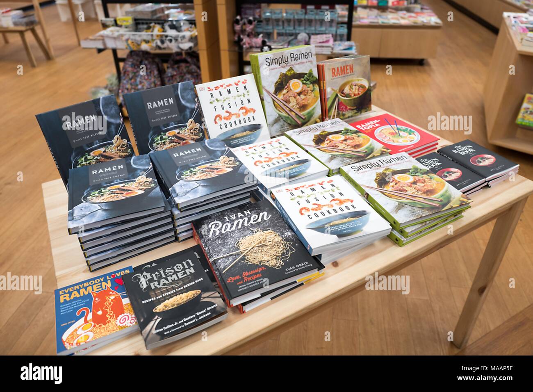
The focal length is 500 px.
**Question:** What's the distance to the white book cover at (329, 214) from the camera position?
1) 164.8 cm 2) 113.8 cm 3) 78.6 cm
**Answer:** 2

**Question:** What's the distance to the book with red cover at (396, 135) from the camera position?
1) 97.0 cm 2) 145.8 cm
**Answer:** 2

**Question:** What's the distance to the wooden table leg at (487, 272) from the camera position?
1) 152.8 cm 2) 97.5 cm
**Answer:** 1

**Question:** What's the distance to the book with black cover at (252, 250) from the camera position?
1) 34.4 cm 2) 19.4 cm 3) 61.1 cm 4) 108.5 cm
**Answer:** 4

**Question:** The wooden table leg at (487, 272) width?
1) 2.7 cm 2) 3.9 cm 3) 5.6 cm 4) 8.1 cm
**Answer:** 3

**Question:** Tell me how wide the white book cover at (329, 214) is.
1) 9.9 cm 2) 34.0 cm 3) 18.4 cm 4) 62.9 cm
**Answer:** 3

